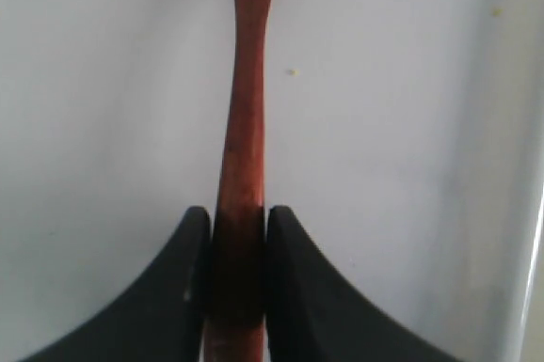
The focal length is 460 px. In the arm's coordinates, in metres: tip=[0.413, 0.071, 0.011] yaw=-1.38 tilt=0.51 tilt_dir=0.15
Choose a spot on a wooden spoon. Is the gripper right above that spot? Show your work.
Wooden spoon: at (245, 119)
Going straight down, the gripper lands at: (238, 240)
Error right in the image ~ 0.001 m
Error up in the image ~ 0.030 m
Image right, in the arm's axes = (cos(yaw), sin(yaw)) = (cos(-1.38), sin(-1.38)) = (0.190, -0.982)
Image up, in the arm's axes = (-sin(yaw), cos(yaw)) = (0.982, 0.190)
Move = error right * image right + error up * image up = 0.001 * (0.190, -0.982) + 0.030 * (0.982, 0.190) = (0.030, 0.005) m
New position = tip + move = (0.413, 0.071) + (0.030, 0.005) = (0.443, 0.076) m
Length of the move = sqrt(0.030**2 + 0.005**2) = 0.030 m
Lined up (within 0.02 m)? 0.030 >= 0.02, so no
